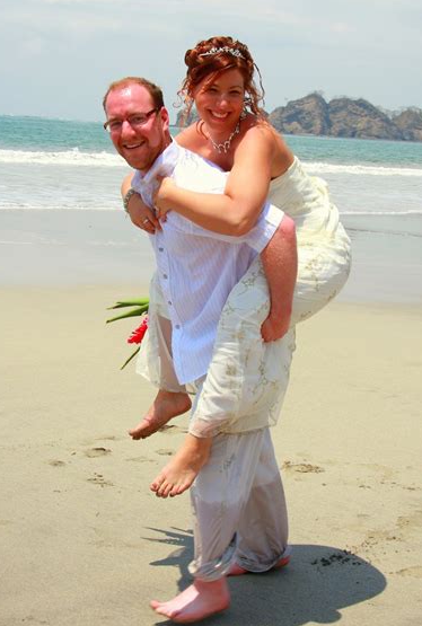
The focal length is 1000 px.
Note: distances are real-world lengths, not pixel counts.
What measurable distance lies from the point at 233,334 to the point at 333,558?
3.59 feet

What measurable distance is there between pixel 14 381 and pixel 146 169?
103 inches

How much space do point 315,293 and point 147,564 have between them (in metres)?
1.14

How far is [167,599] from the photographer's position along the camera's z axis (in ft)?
10.8

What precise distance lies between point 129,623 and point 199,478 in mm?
488

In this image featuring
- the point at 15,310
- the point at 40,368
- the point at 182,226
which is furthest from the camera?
the point at 15,310

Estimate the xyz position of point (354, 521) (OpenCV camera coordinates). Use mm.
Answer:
(562, 815, 3922)

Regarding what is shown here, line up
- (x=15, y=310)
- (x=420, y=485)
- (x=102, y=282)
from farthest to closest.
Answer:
(x=102, y=282) → (x=15, y=310) → (x=420, y=485)

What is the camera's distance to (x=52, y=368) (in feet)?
18.8

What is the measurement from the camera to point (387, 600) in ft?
10.9

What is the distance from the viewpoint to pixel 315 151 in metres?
52.0

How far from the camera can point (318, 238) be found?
129 inches

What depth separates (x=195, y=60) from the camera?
304cm

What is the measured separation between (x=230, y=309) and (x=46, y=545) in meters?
1.20

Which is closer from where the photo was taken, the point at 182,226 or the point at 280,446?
the point at 182,226

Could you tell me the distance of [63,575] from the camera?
336cm

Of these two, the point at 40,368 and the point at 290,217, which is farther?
the point at 40,368

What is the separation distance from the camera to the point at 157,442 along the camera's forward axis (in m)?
4.68

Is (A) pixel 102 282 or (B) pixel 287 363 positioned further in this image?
(A) pixel 102 282

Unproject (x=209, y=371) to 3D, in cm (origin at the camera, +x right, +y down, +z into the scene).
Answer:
(-1, 18, 304)

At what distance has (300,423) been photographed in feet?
16.2

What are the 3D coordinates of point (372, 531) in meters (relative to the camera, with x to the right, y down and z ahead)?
(0.62, 0.84, 3.84)

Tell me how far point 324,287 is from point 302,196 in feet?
1.01
